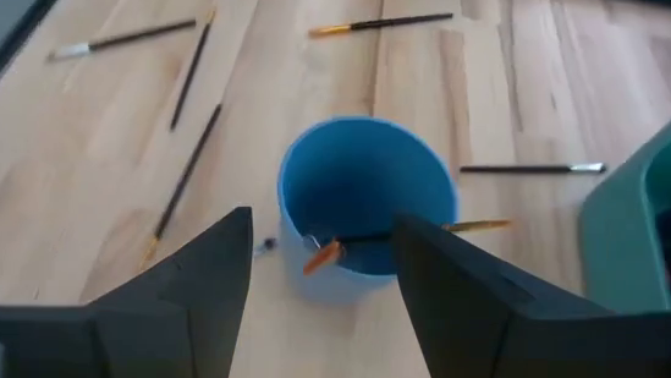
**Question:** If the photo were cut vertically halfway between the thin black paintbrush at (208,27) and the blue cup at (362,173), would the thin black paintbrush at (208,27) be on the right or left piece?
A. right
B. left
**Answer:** B

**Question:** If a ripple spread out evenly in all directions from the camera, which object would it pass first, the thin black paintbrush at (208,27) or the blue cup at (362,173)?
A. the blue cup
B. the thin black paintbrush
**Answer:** A

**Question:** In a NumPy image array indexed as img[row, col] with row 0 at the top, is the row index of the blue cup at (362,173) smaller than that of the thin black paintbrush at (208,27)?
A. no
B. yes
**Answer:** A

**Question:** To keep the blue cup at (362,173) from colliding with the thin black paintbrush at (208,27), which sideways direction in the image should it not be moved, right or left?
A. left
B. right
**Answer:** A

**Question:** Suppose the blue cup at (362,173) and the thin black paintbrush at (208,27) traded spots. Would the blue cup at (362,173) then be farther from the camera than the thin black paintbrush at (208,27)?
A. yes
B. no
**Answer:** A

